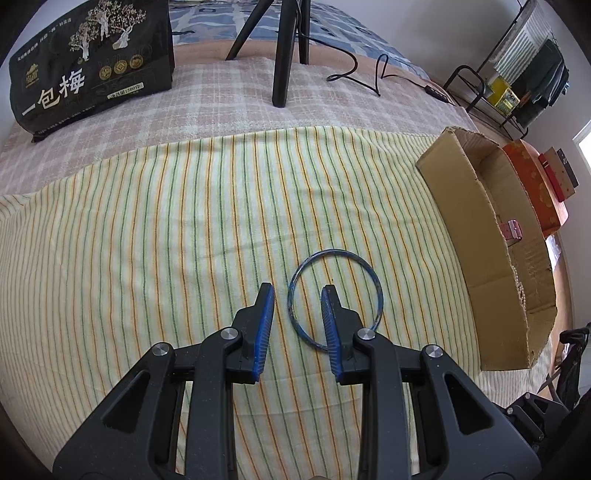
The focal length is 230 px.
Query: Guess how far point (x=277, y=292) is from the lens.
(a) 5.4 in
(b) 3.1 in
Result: a
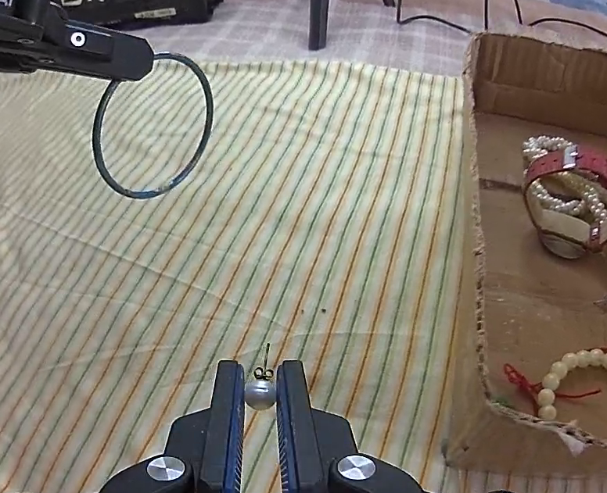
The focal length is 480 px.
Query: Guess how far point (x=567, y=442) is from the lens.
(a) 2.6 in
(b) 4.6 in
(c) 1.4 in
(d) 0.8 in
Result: b
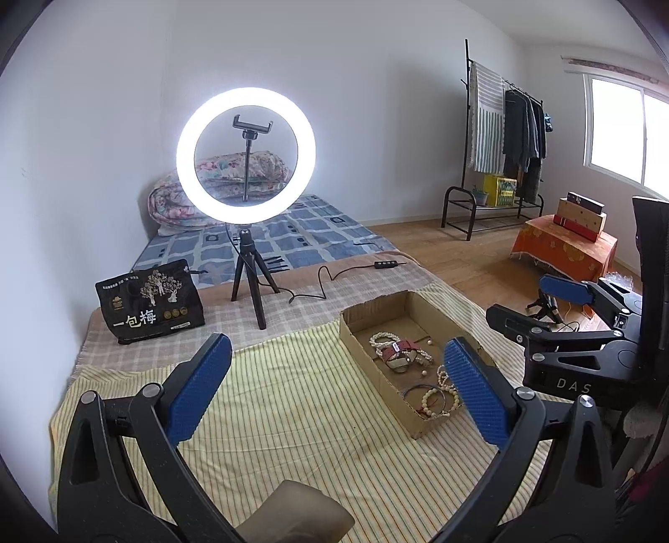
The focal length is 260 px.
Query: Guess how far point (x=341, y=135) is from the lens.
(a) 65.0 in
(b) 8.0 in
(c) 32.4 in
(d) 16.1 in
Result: a
